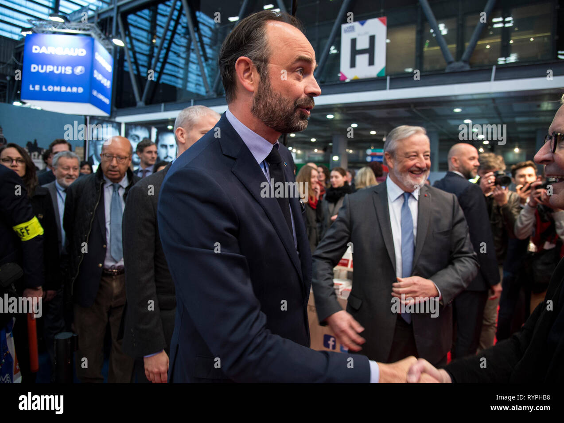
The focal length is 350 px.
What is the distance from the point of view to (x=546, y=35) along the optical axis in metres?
8.16

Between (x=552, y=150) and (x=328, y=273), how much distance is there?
3.96 ft

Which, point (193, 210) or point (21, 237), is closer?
point (193, 210)

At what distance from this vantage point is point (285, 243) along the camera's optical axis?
108 cm

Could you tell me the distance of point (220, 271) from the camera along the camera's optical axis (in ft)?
2.99

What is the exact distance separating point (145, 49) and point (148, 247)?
17.5 metres

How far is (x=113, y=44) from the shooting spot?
14.6m

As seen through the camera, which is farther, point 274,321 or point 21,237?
point 21,237

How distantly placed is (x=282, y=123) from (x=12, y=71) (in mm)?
7403

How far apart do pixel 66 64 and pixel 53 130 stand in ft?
5.50

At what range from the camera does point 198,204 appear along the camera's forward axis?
937mm

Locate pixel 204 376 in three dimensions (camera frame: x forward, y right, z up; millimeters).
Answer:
(1044, -229, -489)

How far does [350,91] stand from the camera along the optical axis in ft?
34.1

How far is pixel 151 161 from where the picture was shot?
5146 millimetres

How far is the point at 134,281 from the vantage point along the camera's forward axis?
6.26ft

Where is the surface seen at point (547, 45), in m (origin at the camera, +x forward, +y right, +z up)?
(8.08, 6.15, 3.84)

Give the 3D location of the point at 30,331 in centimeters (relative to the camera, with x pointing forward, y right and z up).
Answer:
(263, -187, -90)

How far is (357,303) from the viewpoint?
208 cm

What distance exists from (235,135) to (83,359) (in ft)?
8.44

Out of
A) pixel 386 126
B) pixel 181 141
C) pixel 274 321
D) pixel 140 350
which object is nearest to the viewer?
pixel 274 321

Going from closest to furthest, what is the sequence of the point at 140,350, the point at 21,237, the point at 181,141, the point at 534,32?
the point at 140,350 < the point at 181,141 < the point at 21,237 < the point at 534,32

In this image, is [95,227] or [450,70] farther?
[450,70]

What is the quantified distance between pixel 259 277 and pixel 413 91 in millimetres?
9890
